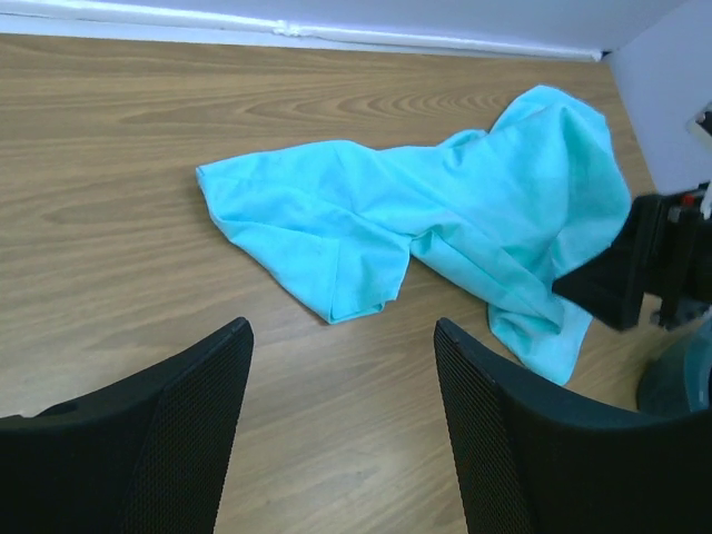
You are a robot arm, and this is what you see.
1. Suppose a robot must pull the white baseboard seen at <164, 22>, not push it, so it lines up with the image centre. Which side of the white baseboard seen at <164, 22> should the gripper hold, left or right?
right
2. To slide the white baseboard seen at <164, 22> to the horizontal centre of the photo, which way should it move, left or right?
right
